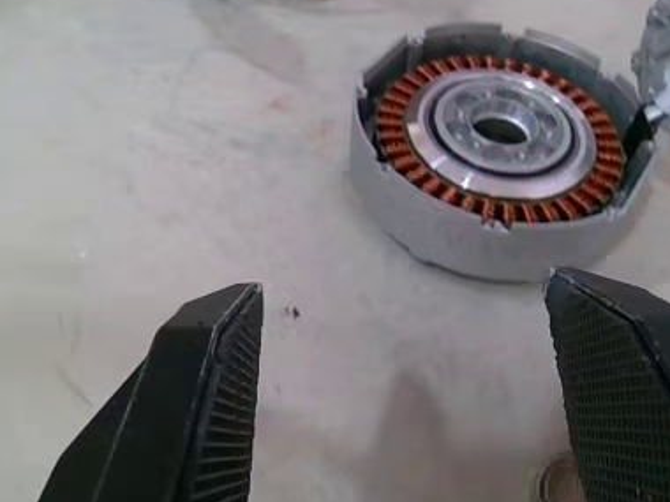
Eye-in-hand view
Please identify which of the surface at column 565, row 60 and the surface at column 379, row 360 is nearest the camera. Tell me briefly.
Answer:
Closer: the surface at column 379, row 360
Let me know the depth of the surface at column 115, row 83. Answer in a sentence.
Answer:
I'd say 25.4 cm.
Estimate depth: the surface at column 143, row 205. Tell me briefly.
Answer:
Roughly 21.7 cm.
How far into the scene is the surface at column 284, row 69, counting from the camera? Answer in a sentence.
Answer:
That's 26.1 cm.
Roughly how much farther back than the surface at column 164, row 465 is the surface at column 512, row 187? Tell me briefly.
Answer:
Roughly 14.4 cm farther from the camera.
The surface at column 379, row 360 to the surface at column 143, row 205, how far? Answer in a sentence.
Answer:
It's about 8.9 cm.
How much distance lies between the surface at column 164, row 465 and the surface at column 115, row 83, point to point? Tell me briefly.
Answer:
Best guess: 21.6 cm.
